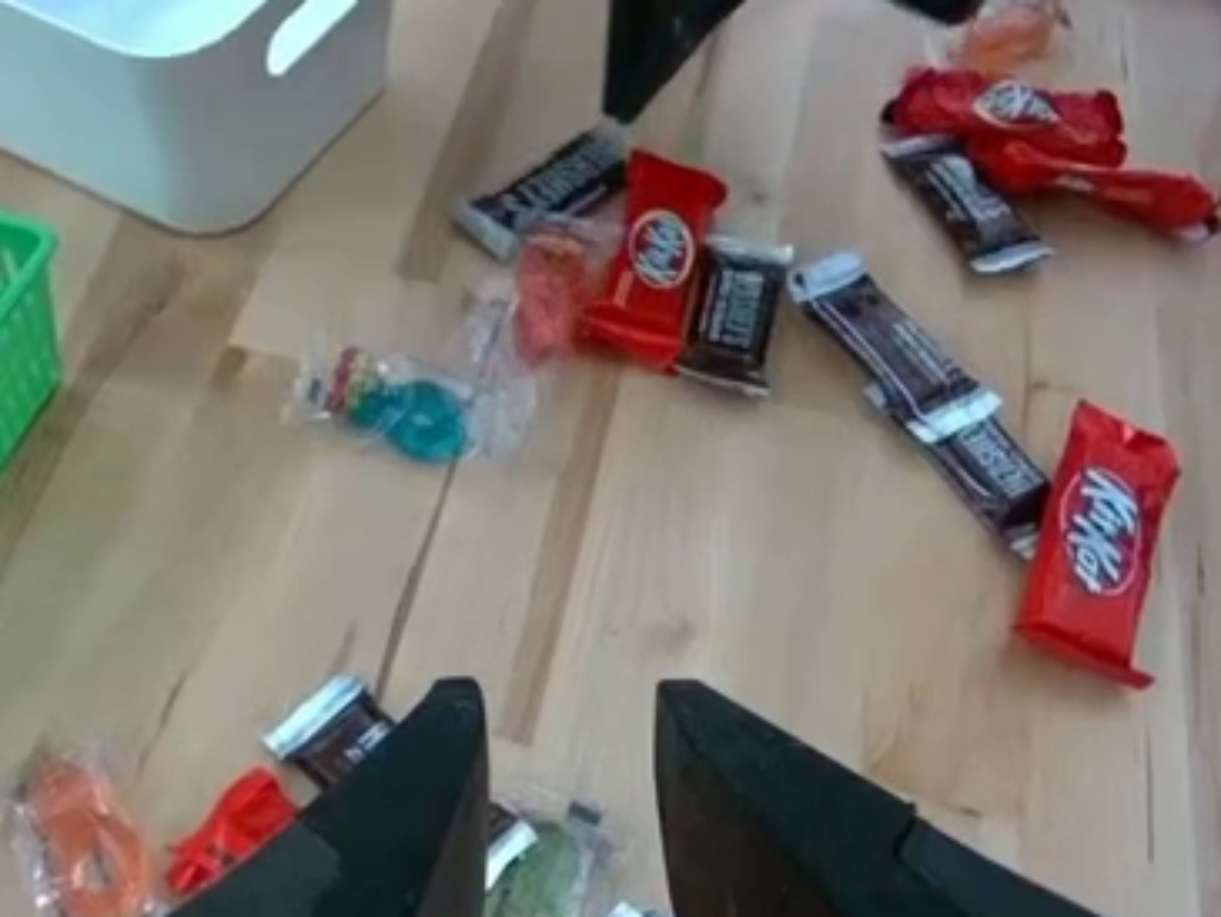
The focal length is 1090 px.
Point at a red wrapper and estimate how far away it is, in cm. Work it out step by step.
Location: (1115, 476)
Opposite edges: (1040, 527), (1150, 555)
Apparent size = √((1150 − 1040)² + (555 − 527)²) = 114 px
Real size ≈ 3.3 cm
Depth = focal length × real size / apparent size = 1090 × 3.3 / 114 = 31.6 cm
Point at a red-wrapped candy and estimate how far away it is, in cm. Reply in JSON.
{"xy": [677, 192], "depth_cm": 39.4}
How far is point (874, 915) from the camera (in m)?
0.06
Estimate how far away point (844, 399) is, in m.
0.36
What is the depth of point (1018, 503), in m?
0.33
